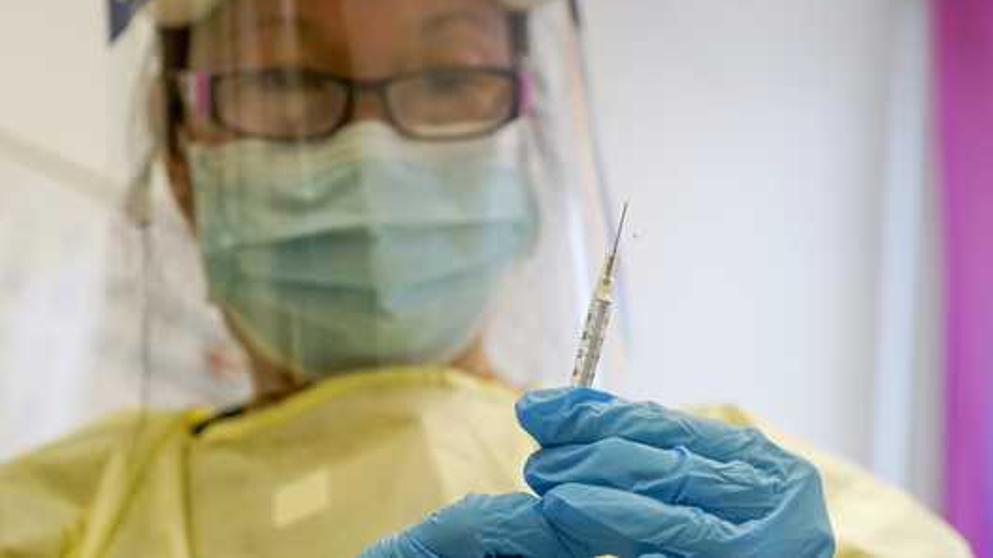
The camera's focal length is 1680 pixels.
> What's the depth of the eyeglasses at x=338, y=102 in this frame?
The eyeglasses at x=338, y=102 sits about 66.3 cm away.
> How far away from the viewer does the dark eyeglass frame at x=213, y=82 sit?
67.4 cm from the camera.
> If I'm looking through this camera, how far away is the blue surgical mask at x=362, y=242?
65.3 cm or so.
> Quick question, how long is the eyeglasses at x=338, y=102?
I make the eyeglasses at x=338, y=102 about 13.4 cm.
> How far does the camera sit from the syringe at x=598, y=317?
The depth is 51.1 cm.
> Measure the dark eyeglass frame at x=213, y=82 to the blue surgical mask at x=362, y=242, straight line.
Roughly 9.2 cm in a straight line.
